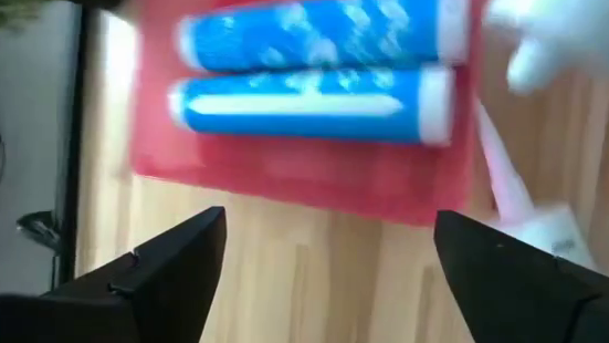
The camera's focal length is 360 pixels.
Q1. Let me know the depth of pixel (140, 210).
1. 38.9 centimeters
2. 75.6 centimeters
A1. 1.

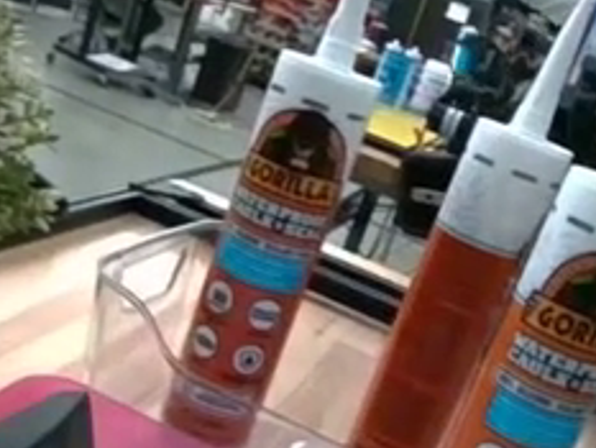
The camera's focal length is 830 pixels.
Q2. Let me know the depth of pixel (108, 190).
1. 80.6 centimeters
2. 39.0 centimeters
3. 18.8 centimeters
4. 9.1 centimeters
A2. 1.

